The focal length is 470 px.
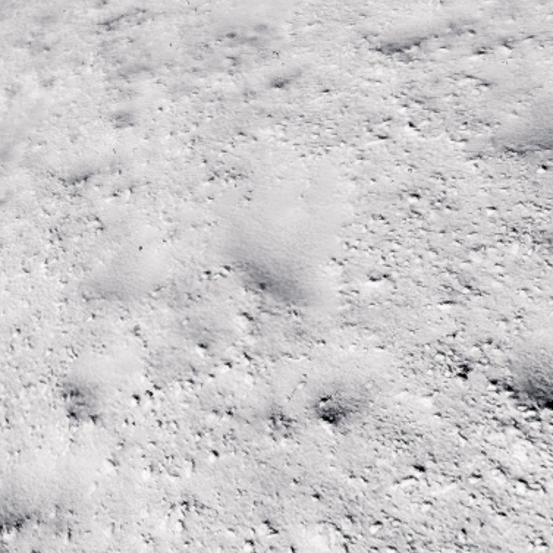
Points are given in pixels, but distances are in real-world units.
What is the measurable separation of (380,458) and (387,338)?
888mm

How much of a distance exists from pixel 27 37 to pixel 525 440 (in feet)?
37.4

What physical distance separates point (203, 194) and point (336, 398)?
284cm

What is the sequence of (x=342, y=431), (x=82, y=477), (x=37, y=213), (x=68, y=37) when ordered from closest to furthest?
1. (x=342, y=431)
2. (x=82, y=477)
3. (x=37, y=213)
4. (x=68, y=37)

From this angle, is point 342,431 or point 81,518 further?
point 81,518

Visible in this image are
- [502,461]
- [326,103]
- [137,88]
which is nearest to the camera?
[502,461]

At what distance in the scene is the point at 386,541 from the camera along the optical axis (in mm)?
2542

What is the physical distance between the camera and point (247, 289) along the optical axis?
4.13 metres

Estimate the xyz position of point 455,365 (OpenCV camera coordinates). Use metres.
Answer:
(1.19, 0.61, 3.08)

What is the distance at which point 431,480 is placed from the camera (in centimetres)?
268

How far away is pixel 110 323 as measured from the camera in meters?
4.47

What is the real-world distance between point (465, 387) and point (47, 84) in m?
8.38

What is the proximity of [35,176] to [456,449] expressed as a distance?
6403 millimetres

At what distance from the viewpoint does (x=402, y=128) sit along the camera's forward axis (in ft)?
15.4

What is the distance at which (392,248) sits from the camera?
3.87 metres

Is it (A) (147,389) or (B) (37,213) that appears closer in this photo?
(A) (147,389)

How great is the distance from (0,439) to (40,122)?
5.35 m

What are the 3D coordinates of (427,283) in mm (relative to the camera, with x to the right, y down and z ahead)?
(1130, 77, 3547)

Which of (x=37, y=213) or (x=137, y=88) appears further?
(x=137, y=88)

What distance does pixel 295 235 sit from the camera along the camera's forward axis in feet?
14.2

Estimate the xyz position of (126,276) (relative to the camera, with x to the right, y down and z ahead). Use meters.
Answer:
(-1.51, 0.03, 4.80)

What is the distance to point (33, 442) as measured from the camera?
3.93 meters

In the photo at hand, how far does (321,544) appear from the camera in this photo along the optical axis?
264cm
